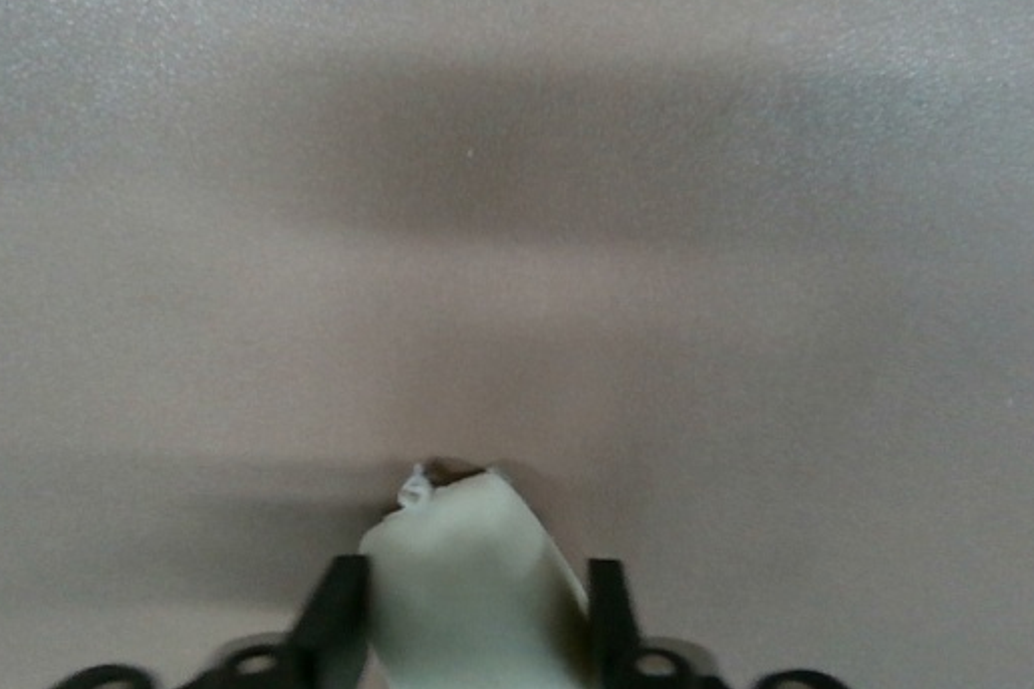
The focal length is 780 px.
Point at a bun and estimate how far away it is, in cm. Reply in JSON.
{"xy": [478, 639], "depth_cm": 13.7}
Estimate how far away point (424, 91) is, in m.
0.140
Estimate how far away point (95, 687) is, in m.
0.106
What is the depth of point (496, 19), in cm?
13.7
